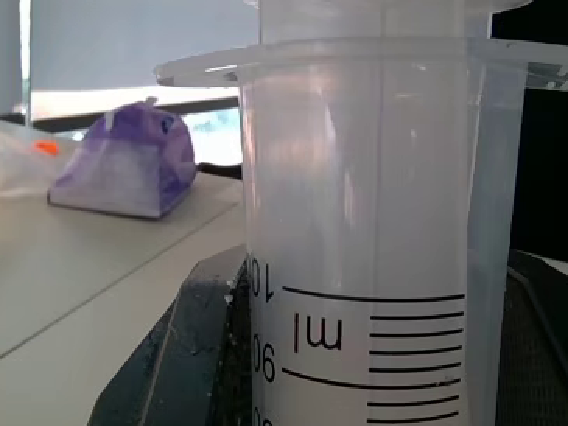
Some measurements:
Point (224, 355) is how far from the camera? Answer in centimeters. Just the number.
7.2
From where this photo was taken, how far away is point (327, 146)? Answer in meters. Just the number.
0.075
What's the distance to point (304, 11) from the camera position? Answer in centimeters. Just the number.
7.8
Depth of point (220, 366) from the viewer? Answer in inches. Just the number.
2.7
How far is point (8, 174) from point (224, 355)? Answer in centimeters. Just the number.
50.3
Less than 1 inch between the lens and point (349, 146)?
No.
